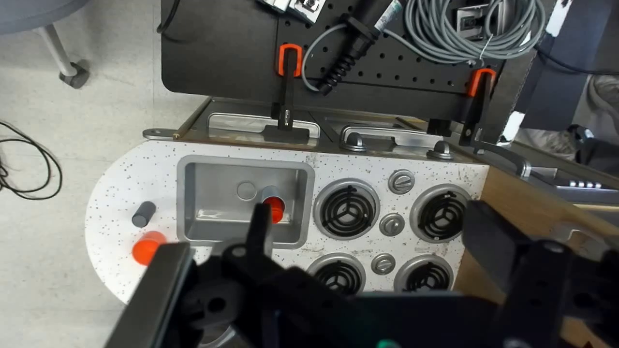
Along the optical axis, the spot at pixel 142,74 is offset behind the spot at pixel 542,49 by 19.1 inches.
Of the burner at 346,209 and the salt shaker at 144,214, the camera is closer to the salt shaker.
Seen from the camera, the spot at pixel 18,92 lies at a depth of 41.5 inches.
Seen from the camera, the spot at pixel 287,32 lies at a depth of 20.0 inches.
